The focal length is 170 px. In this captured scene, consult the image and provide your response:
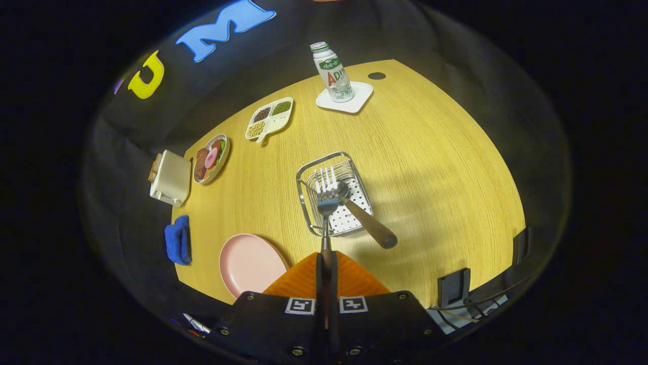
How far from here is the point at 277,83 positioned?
0.493m

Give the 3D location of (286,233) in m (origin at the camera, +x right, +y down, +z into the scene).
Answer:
(-0.073, 0.089, 0.274)

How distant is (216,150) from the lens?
0.431 m

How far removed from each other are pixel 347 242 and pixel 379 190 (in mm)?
103

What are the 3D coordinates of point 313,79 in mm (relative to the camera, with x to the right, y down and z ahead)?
(-52, -454, 477)

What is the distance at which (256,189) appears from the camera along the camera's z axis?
341 millimetres

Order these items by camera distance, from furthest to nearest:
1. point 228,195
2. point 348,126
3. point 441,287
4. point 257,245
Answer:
point 228,195
point 348,126
point 257,245
point 441,287

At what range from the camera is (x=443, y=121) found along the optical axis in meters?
0.251

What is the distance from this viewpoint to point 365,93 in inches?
13.35

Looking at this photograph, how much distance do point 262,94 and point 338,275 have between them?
0.715m

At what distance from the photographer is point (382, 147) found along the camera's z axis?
275 mm

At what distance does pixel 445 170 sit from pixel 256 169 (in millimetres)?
392

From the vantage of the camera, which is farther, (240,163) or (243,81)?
(243,81)

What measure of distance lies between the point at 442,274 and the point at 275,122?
0.512 meters

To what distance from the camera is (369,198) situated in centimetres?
24.6

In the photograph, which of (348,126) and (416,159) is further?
(348,126)

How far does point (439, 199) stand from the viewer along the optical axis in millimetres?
206

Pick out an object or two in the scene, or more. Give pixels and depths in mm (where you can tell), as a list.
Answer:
- divided bean dish [269,118]: 417 mm
- spoon [366,221]
- pink plate [247,263]: 268 mm
- drink bottle [332,71]: 263 mm
- blue cloth [177,239]
- wire cutlery holder [308,174]
